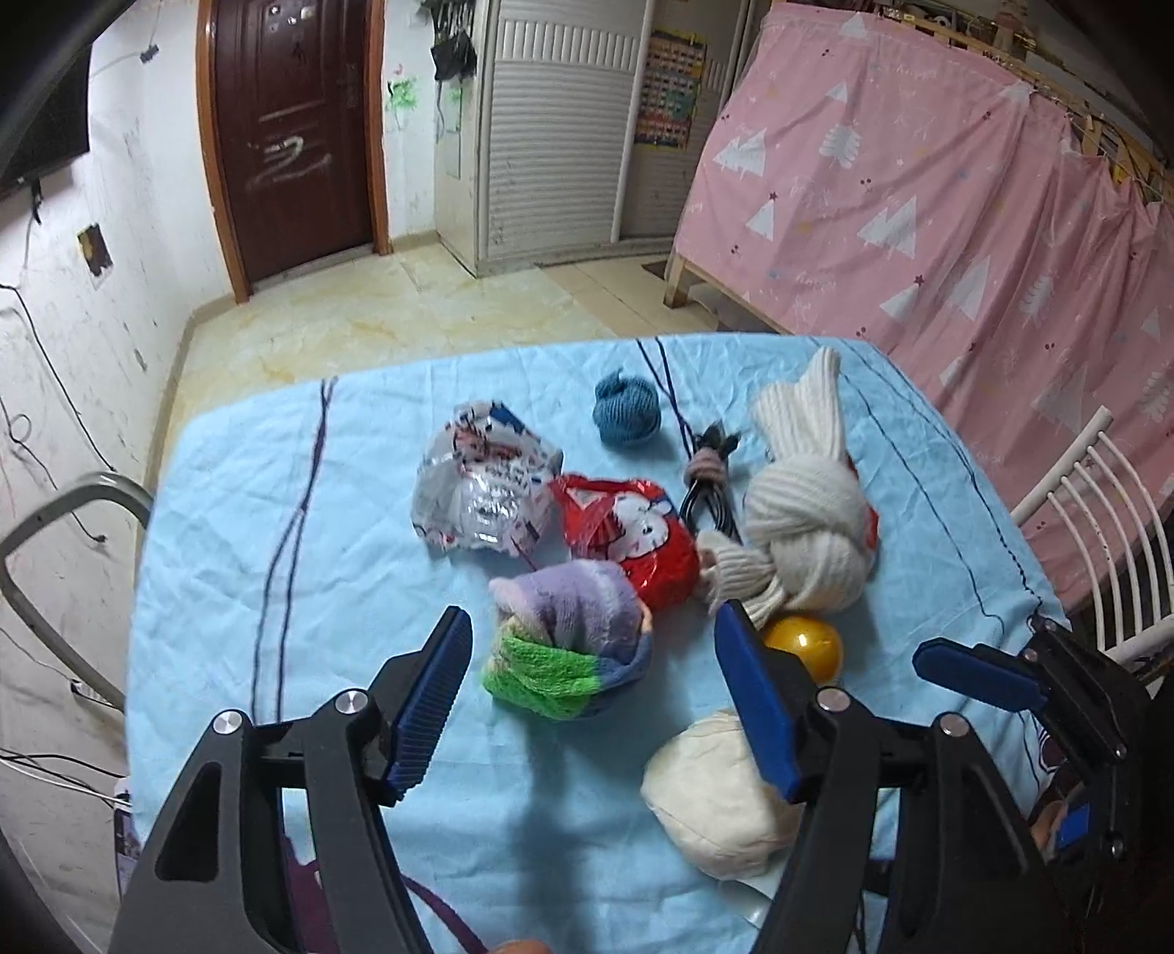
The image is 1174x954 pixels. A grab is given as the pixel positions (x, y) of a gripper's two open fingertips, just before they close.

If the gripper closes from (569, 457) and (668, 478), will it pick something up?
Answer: No

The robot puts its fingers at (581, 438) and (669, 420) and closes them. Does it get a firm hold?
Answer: Yes

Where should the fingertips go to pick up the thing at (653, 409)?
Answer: [[569, 409], [677, 435]]

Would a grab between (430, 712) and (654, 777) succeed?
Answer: No

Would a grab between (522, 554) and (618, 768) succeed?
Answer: Yes

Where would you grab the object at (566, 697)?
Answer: [[458, 628], [669, 678]]

